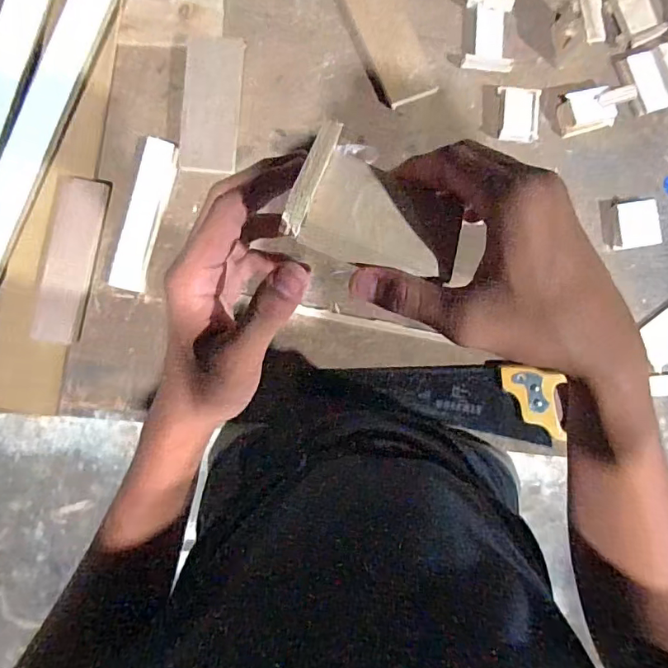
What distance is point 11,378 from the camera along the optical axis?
690 millimetres

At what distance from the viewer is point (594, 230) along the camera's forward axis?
0.666 m

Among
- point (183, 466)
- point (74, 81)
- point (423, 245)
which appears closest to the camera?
point (423, 245)

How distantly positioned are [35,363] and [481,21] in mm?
752

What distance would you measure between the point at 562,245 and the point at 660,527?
0.571 feet

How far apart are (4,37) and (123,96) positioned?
0.150 m

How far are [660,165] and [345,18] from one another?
478 mm

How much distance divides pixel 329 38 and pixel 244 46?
0.116m

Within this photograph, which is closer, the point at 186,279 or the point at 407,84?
the point at 186,279

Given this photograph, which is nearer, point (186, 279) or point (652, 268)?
point (186, 279)

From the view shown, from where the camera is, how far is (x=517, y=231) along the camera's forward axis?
8.67 inches

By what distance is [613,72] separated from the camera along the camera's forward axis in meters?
0.648

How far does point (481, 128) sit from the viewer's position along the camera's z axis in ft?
2.194

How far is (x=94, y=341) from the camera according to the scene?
27.67 inches

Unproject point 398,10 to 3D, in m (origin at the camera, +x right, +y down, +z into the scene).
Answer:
(0.088, -0.439, 0.650)

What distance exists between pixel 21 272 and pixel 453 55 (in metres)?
0.645

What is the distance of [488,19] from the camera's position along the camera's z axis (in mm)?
647

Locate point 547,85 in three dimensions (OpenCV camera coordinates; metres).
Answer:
(0.295, -0.344, 0.656)

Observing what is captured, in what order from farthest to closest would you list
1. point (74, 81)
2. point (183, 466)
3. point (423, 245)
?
point (74, 81) > point (183, 466) > point (423, 245)

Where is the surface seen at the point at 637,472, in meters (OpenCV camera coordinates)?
(0.157, 0.071, 0.254)

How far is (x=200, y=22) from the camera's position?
675mm

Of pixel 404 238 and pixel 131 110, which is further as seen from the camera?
pixel 131 110

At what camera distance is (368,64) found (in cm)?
66.0
